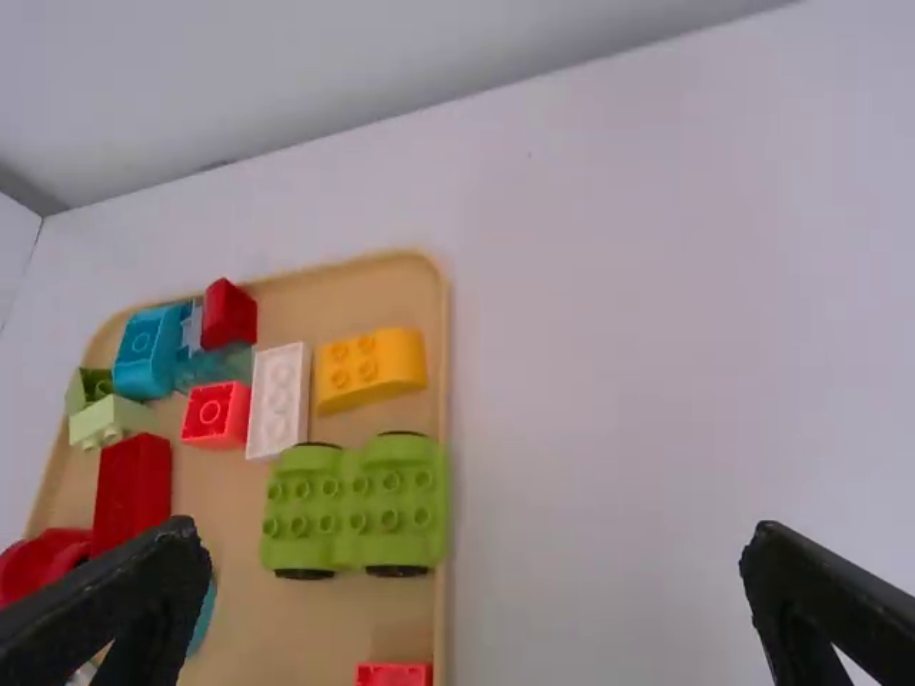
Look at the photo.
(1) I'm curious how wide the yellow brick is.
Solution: It measures about 35 millimeters.
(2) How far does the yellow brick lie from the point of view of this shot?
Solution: Close to 287 millimeters.
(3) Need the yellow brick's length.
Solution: Maybe 60 millimeters.
